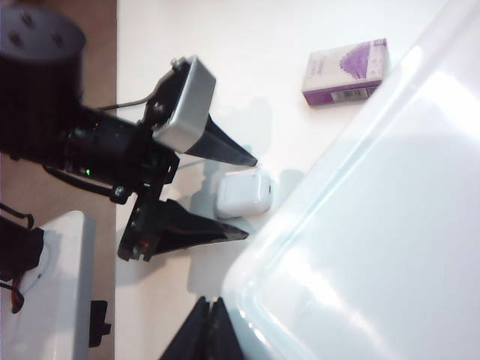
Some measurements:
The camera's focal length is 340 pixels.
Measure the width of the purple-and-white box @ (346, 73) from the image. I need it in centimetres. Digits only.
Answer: 7.4
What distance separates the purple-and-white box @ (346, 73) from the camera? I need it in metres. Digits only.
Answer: 0.319
